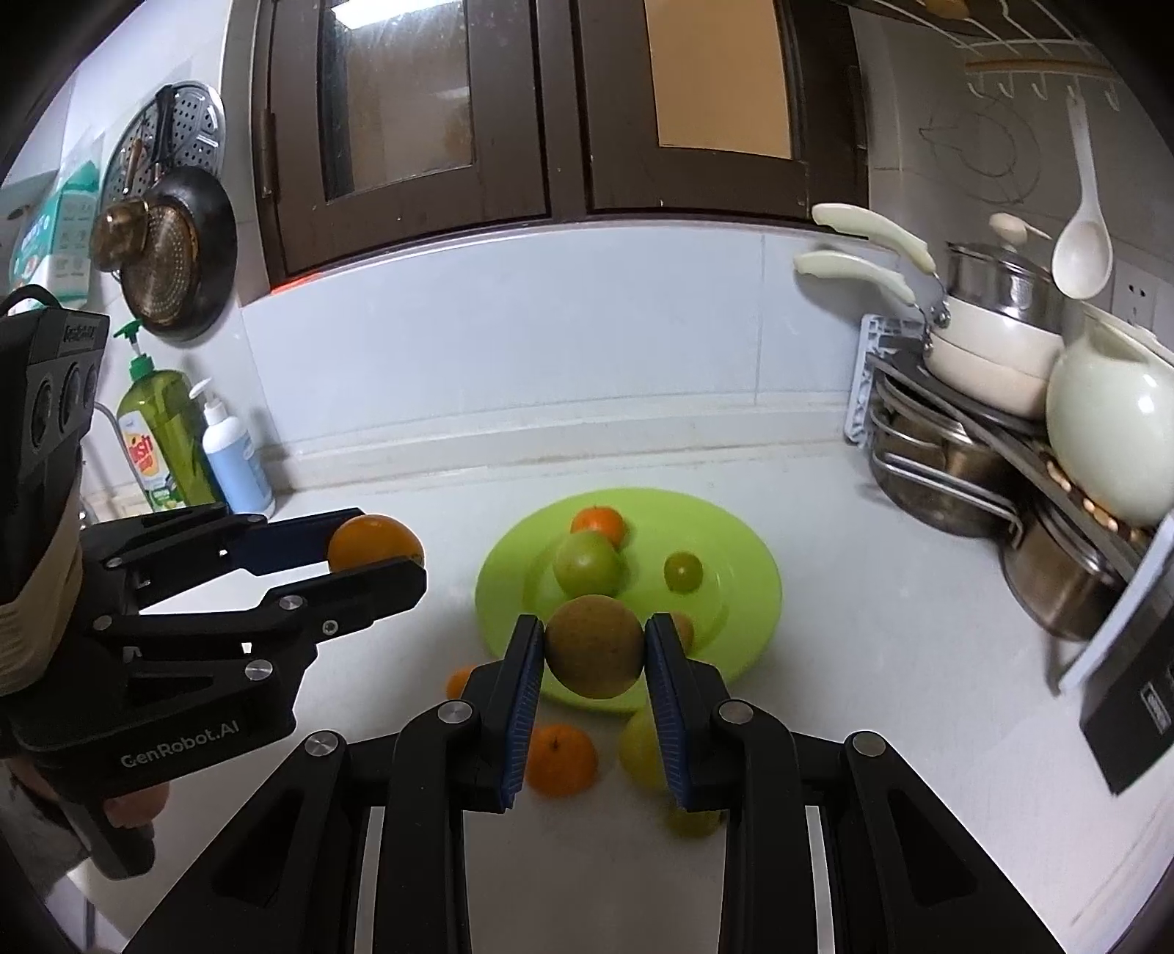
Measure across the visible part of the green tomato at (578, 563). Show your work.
Actual span: about 4.7 cm
Endpoints: (553, 565), (620, 561)
Span in pixels = sqrt((620 - 553)^2 + (565 - 561)^2) = 67 px
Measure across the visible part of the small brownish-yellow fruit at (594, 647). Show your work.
Actual span: about 2.8 cm
Endpoints: (594, 594), (594, 698)
Span in pixels = 698 - 594 = 104 px
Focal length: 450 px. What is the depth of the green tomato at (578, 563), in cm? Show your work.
Distance = focal length * actual span / span in pixels = 450 * 4.7 / 67 = 31.6 cm
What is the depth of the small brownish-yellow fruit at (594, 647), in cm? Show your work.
Distance = focal length * actual span / span in pixels = 450 * 2.8 / 104 = 12.1 cm
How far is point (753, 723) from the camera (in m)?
0.073
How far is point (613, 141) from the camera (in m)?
0.371
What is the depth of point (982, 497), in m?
0.290
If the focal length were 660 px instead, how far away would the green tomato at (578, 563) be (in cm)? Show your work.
Distance = focal length * actual span / span in pixels = 660 * 4.7 / 67 = 46.3 cm
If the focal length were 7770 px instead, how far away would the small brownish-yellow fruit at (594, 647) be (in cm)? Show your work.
Distance = focal length * actual span / span in pixels = 7770 * 2.8 / 104 = 209.2 cm
